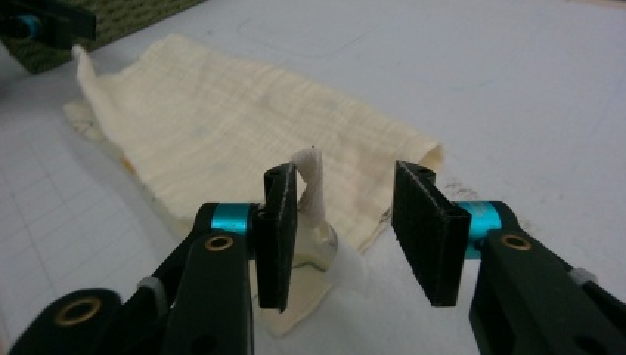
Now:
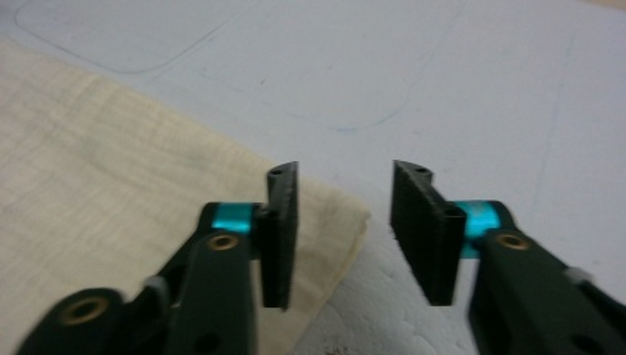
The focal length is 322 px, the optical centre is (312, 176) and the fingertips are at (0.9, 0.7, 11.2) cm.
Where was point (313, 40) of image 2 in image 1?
[432, 39]
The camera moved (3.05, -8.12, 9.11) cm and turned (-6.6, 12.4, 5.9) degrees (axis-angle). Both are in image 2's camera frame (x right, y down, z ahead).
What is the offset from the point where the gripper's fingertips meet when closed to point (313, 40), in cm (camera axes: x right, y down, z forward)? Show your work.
Same point in image 1: (432, 39)
Lens distortion: small
Corrected for the turn = (432, 39) rotated by (6.6, -12.4, -5.9) degrees = (346, -7)
Disparity in y = -7 − 40 = -47 px
Pixels from centre = -7 − 176 = -183 px
Depth = (focal length × move down − pixels from centre × move ahead) / disparity = (322 × (-8.12) − (-183) × 9.11) / (-47) = (-2614.64 − (-1667.13)) / (-47) = -947.51 / (-47) = 20.2 cm
Right of the camera = (x − centre x) × depth / focal length = (313 − 312) × 20.2 / 322 = 0.1 cm
Down from the camera = (y − centre y) × depth / focal length = (40 − 176) × 20.2 / 322 = -8.5 cm
From the fingertips = (right, down, depth) − fingertips = (0.1, -8.5, 20.2) − (0.9, 0.7, 11.2) = (-0.8, -9.2, 9.0) cm
Would the fingertips close on that exact spot? no
